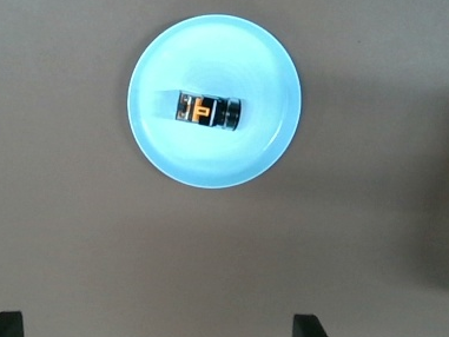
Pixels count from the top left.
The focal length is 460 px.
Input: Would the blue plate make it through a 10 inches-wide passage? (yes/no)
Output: Yes.
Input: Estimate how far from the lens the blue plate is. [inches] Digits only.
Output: 19
